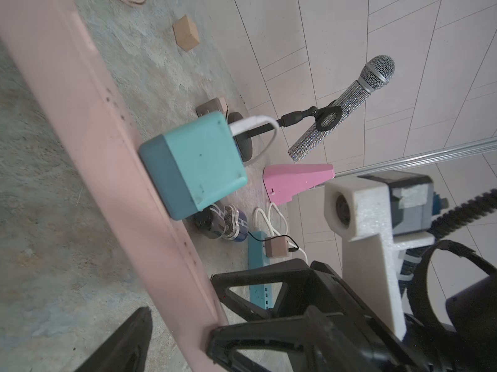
**How wide is the teal adapter at x=196, y=167, so I know how far to open the claw? In cm, please.**
4.2 cm.

**For the teal strip at x=256, y=253 and the teal adapter at x=196, y=167, whose distance to the camera is larger?**
The teal strip.

**I need the actual distance from the teal adapter at x=196, y=167 to the teal strip at x=256, y=253, not the on-screen one. In cm, please.**
35.6 cm.

